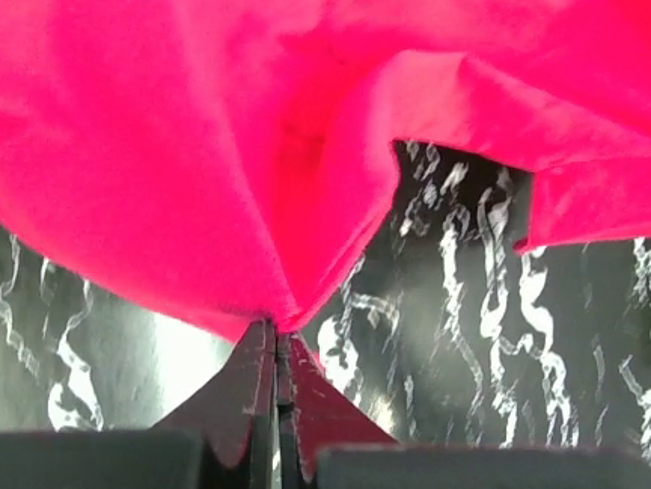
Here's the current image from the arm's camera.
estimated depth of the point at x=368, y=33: 33.0 centimeters
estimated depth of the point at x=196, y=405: 8.9 centimeters
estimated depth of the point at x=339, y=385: 10.0 centimeters
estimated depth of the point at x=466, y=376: 42.9 centimeters
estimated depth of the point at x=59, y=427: 31.3 centimeters
